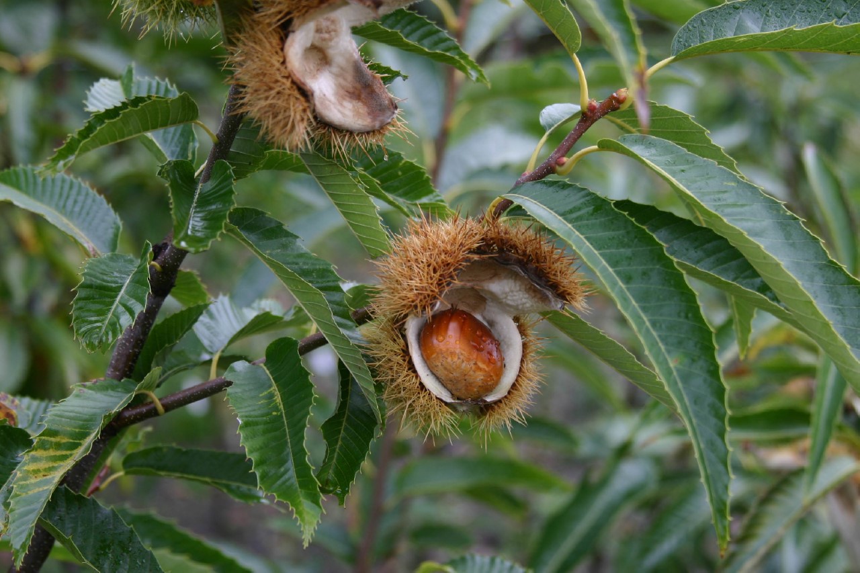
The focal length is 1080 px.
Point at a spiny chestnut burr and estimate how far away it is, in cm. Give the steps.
Position in the image: (464, 320)
Edge pixels: (414, 425), (510, 224)
Span in pixels = sqrt((510 - 414)^2 + (425 - 224)^2) = 223 px
Real span ≈ 7.4 cm
Depth = focal length * real span / span in pixels = 1080 * 7.4 / 223 = 35.8 cm
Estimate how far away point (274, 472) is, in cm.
33.0
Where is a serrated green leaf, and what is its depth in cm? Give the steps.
Position in the image: (650, 316)
Edge pixels: (562, 181), (727, 540)
Span in pixels = sqrt((727 - 562)^2 + (540 - 181)^2) = 395 px
Real span ≈ 11.2 cm
Depth = focal length * real span / span in pixels = 1080 * 11.2 / 395 = 30.6 cm
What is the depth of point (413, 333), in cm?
35.8
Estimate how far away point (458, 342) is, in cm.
35.4
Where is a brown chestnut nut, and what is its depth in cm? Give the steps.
Position in the image: (462, 354)
Edge pixels: (435, 314), (489, 392)
Span in pixels = sqrt((489 - 435)^2 + (392 - 314)^2) = 95 px
Real span ≈ 3.2 cm
Depth = focal length * real span / span in pixels = 1080 * 3.2 / 95 = 36.4 cm
